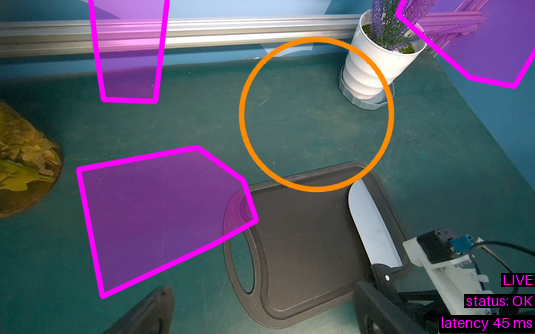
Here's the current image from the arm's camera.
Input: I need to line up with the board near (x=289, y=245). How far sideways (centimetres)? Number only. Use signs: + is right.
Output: +3.9
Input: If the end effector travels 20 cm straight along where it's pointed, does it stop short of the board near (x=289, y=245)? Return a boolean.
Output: false
